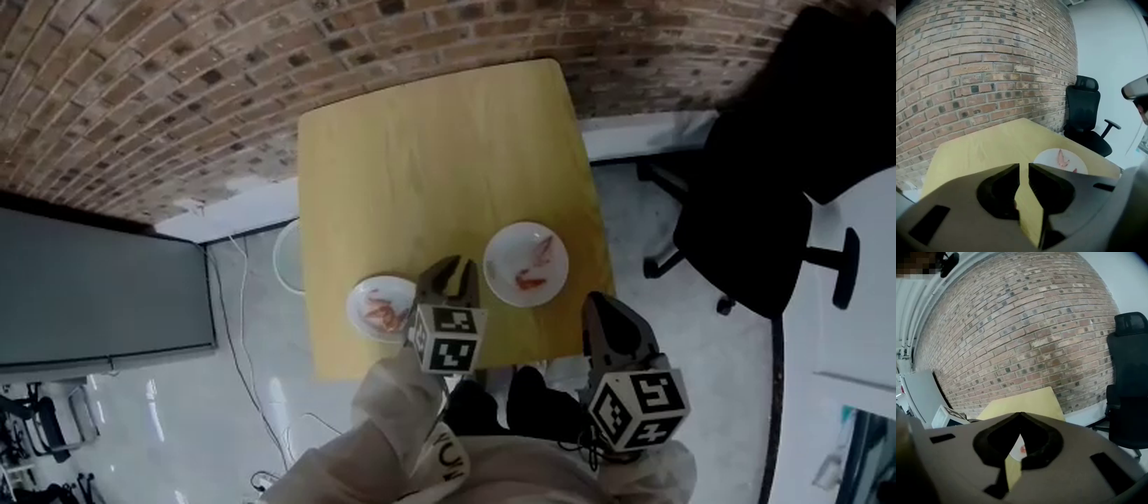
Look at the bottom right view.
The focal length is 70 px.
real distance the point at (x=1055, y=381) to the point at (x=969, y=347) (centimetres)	85.3
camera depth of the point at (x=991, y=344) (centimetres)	55.9
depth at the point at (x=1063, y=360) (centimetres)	52.4
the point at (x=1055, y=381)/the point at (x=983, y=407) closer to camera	point at (x=1055, y=381)
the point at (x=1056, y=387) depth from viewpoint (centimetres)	60.3
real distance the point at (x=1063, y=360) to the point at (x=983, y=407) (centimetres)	98.2
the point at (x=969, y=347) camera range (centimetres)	59.5
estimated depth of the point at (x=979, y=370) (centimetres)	65.9
